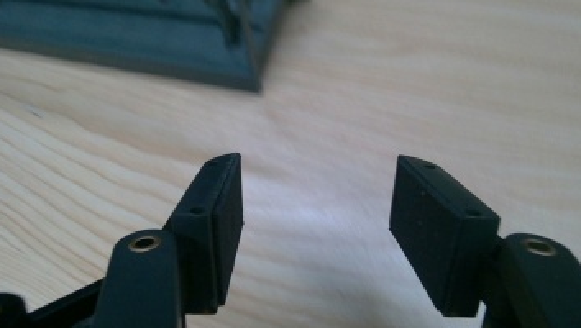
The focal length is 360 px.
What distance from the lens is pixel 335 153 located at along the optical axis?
168mm

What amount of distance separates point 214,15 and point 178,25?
2.4 cm

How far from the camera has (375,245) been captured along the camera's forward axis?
0.142 metres

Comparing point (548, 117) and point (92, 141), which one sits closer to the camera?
point (548, 117)

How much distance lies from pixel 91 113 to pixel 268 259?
138 millimetres

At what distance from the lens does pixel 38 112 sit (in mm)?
208

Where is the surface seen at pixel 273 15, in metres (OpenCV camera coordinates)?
(-0.009, -0.080, 0.193)

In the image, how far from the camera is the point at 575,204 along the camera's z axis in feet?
0.466

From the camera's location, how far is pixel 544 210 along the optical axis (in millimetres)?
142

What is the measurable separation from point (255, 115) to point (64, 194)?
10.1 centimetres

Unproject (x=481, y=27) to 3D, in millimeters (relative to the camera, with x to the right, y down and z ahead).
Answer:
(109, -78, 204)

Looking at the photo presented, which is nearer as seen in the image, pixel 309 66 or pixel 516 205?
pixel 516 205

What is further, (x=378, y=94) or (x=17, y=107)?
(x=17, y=107)

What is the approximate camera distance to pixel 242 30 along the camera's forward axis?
18.4 centimetres

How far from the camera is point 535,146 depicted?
158 mm

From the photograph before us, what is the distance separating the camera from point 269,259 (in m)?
0.144

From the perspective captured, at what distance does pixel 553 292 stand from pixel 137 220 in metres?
0.152

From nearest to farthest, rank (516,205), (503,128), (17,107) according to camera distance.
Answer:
(516,205), (503,128), (17,107)

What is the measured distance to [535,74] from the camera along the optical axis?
0.181m

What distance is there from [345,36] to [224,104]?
0.083m

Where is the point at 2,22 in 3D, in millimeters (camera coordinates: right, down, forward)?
(-193, -95, 238)

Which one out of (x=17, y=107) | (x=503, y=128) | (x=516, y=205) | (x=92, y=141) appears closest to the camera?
(x=516, y=205)

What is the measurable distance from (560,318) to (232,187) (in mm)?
71
